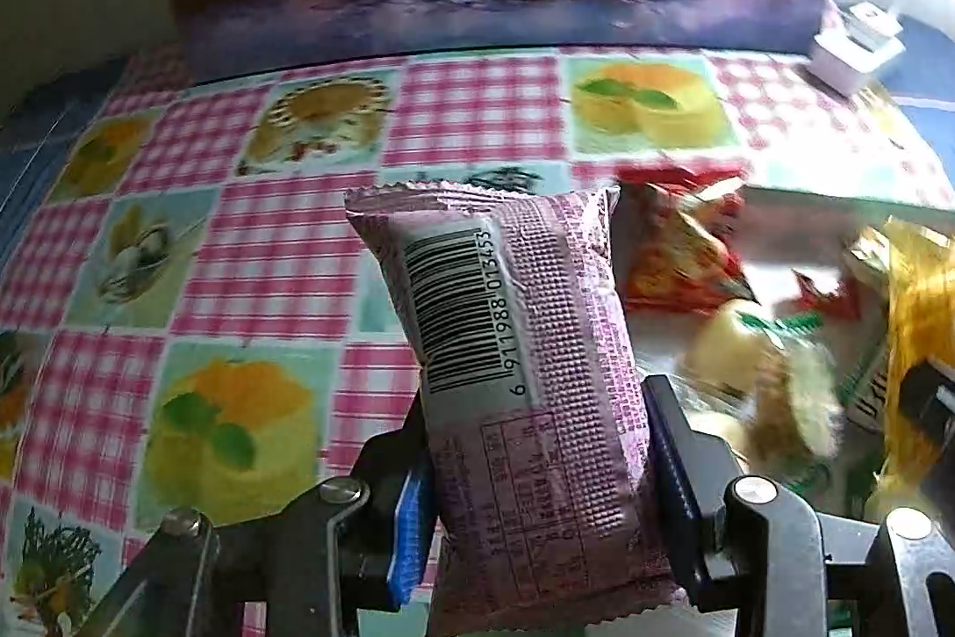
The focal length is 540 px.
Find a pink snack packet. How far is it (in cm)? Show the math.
Pixel: (500, 284)
Opposite edges: (424, 414), (637, 379)
Apparent size = √((637 - 424)² + (414 - 379)²) = 216 px
Real size ≈ 4.1 cm
Depth = focal length × real size / apparent size = 540 × 4.1 / 216 = 10.2 cm
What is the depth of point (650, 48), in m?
0.418
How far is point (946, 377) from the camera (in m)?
0.116
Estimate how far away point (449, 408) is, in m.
0.095
